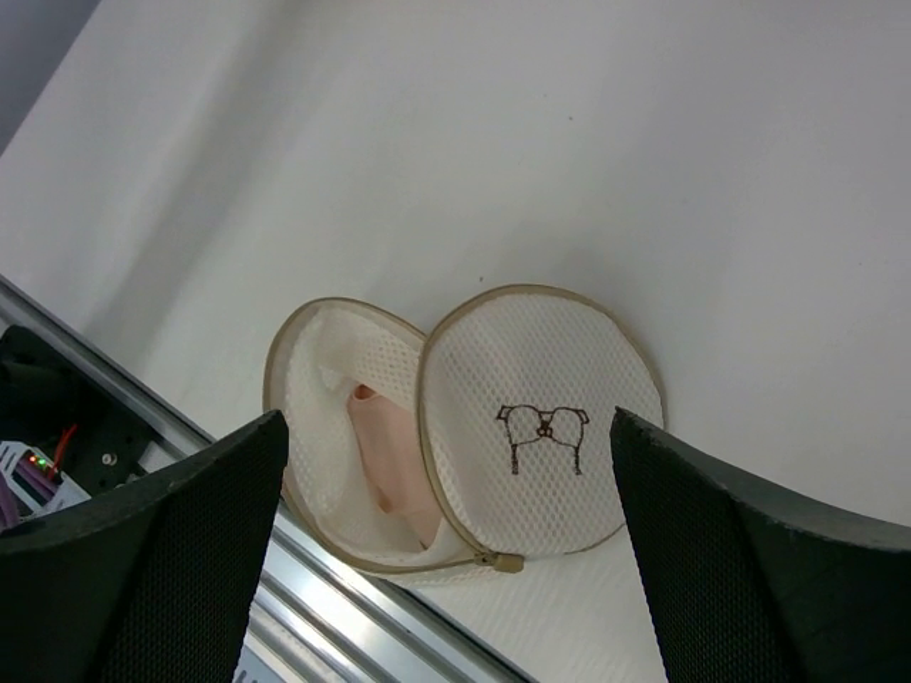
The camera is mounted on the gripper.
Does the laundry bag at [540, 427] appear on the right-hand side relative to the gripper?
Yes
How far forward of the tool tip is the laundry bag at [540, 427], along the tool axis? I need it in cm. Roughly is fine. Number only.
9
